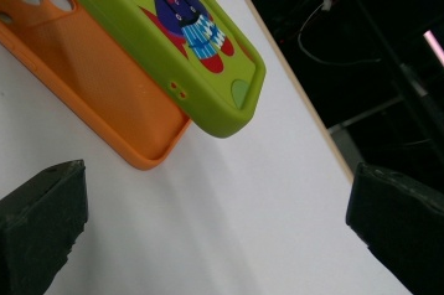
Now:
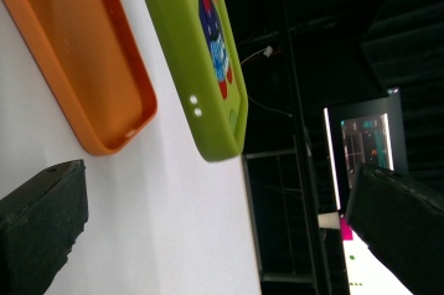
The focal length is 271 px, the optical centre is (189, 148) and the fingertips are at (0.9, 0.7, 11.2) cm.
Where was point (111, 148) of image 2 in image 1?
[155, 158]
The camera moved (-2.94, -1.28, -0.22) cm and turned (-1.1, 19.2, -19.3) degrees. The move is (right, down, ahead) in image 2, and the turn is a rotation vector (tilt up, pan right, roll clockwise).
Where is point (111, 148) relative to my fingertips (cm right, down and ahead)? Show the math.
In image 1: (155, 158)
Lens distortion: small
With the camera's turn undone = (155, 158) rotated by (1.1, -19.2, 19.3) degrees = (56, 124)
Shift in x = 56 − 111 = -55 px
Pixels from centre = 56 − 189 = -133 px
Depth = (focal length × move right − pixels from centre × move ahead) / shift = (271 × (-2.94) − (-133) × (-0.22)) / (-55) = (-796.74 − 29.26) / (-55) = -826 / (-55) = 15.0 cm
Right of the camera = (x − centre x) × depth / focal length = (111 − 189) × 15.0 / 271 = -4.3 cm
Down from the camera = (y − centre y) × depth / focal length = (148 − 148) × 15.0 / 271 = 0.0 cm
From the fingertips = (right, down, depth) − fingertips = (-4.3, 0.0, 15.0) − (0.9, 0.7, 11.2) = (-5.2, -0.7, 3.8) cm
Between the fingers? no
